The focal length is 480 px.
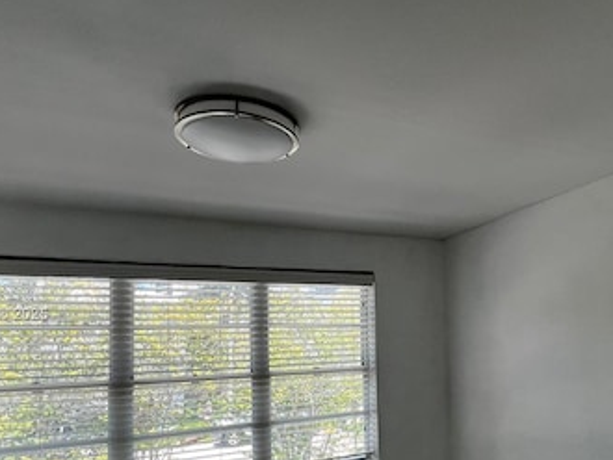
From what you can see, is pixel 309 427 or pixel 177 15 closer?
pixel 177 15

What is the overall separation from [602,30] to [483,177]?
3.65ft

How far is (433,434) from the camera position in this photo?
10.8 ft

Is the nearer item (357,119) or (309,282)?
(357,119)

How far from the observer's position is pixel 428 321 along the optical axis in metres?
3.48

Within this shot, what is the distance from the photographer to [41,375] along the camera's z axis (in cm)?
282

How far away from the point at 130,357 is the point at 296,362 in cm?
99

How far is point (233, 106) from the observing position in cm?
166

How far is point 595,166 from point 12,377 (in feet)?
10.3

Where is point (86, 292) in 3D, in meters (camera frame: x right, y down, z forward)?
(-1.20, 0.39, 3.00)

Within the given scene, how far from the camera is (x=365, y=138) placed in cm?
193

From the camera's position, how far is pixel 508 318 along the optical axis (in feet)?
9.15

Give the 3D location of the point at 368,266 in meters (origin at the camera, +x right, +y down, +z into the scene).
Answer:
(0.48, 0.28, 3.46)

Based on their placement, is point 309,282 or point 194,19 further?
point 309,282

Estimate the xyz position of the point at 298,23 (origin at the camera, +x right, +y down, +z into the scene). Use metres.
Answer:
(0.00, -0.49, 1.31)

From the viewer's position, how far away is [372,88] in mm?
1572

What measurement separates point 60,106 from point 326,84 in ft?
2.89

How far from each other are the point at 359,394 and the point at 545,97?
8.07 ft

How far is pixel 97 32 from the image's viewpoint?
4.66ft

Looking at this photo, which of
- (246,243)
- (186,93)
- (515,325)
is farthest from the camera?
(246,243)

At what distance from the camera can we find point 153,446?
2882 mm

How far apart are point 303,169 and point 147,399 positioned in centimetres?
170

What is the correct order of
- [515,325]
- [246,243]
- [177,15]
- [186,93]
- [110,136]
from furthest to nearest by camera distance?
[246,243] > [515,325] > [110,136] > [186,93] > [177,15]
